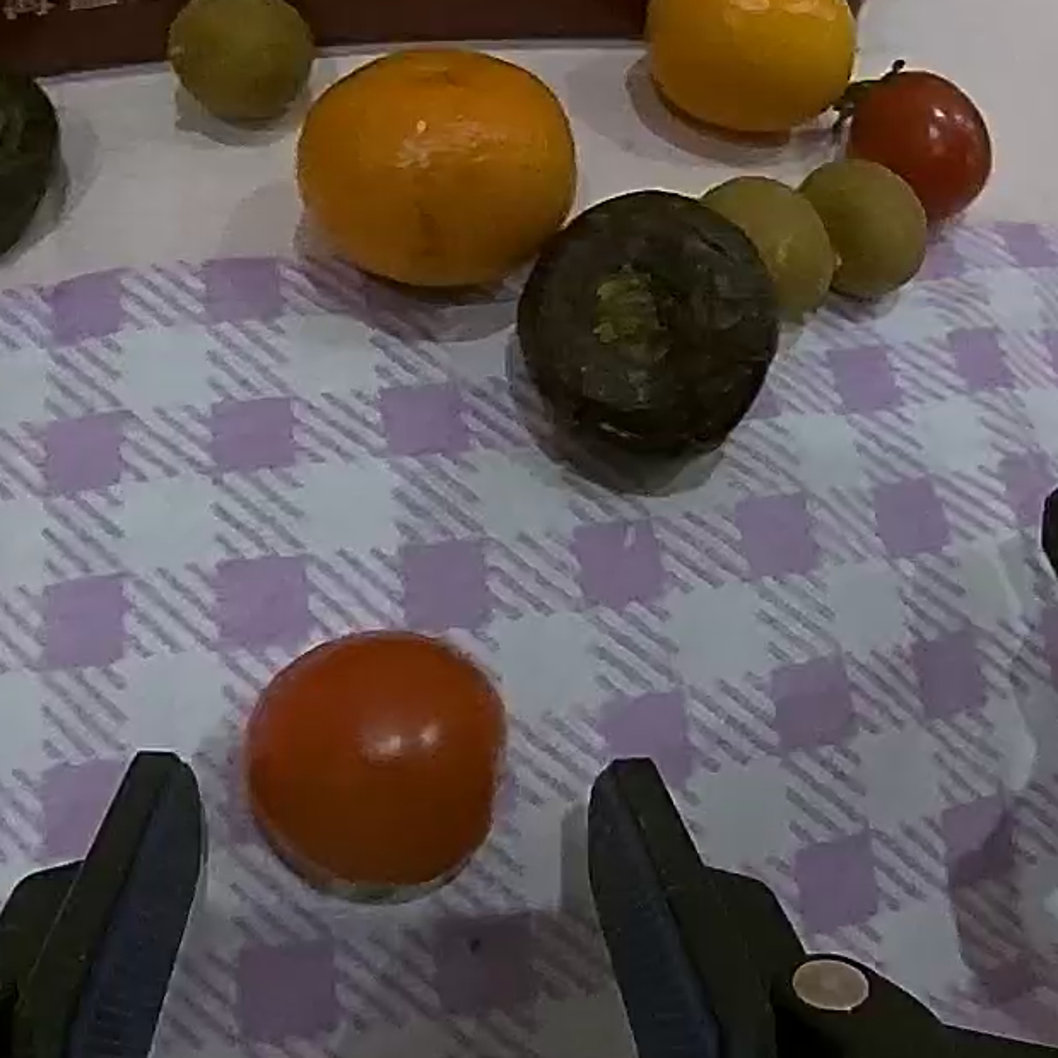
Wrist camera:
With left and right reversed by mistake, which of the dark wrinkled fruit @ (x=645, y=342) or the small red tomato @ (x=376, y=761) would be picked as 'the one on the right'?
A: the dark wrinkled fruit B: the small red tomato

B

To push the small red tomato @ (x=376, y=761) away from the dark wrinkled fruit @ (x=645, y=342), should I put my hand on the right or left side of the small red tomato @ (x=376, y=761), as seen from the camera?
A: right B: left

A

